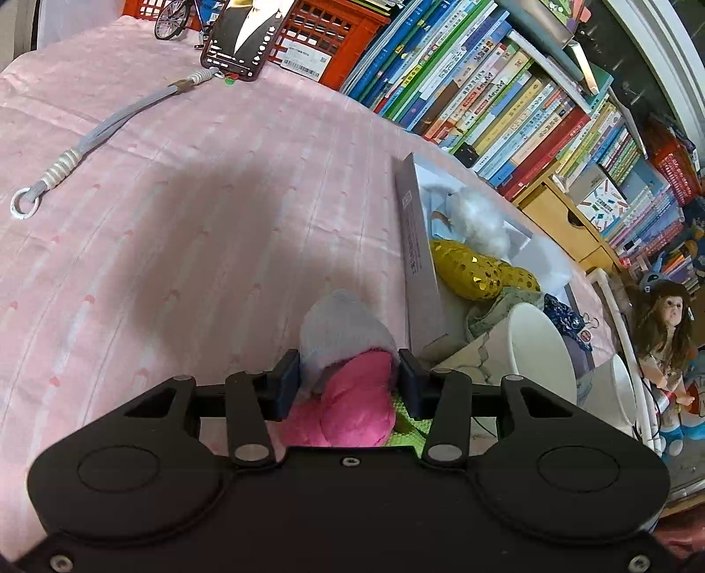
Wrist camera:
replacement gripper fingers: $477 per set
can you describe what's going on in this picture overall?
a black two-fingered gripper is holding a bundle of grey and pink material over a table with a pale pink cloth. nearby there's an open box with some fabric and other bits in it, plus a couple of white cups. along the back and side are rows of books, an orange crate and a doll with long brown hair.
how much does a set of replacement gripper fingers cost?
$477 per set
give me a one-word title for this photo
gripping
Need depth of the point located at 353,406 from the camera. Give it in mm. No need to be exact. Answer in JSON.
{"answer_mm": 115}
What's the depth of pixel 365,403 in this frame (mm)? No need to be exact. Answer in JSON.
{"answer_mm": 116}
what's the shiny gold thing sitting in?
an open grey-white box
